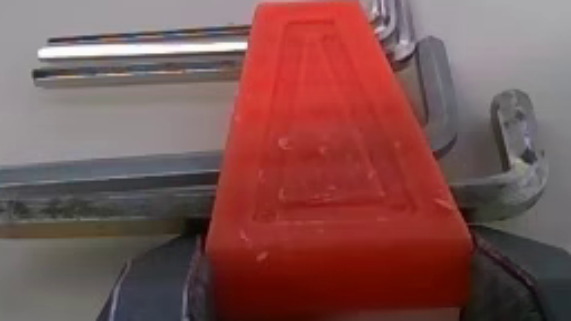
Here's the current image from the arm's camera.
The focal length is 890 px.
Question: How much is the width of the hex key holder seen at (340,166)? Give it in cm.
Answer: The hex key holder seen at (340,166): about 2.3 cm.

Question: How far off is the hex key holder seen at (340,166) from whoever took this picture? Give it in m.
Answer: That's 0.098 m.

